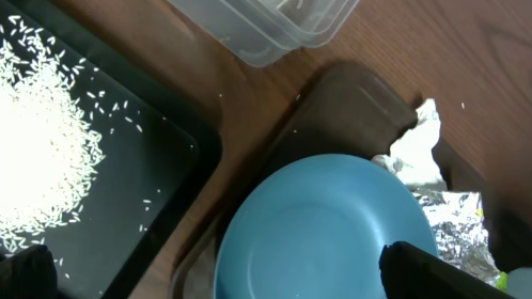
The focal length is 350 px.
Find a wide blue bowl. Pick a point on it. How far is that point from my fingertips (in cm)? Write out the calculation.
Where the fingertips would meet: pixel (213, 262), depth ≈ 9.5 cm
Wide blue bowl: pixel (331, 208), depth ≈ 32.3 cm
Forward = object depth − fingertip depth = 32.3 − 9.5 = 22.8 cm
Right of the fingertips ≈ 10.8 cm
Down from the fingertips ≈ 3.1 cm
Straight-line distance = √(forward² + right² + down²) = √(22.8² + 10.8² + 3.1²) = 25.4 cm
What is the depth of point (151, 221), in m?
0.283
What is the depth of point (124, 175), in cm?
28.1
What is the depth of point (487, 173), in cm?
38.9
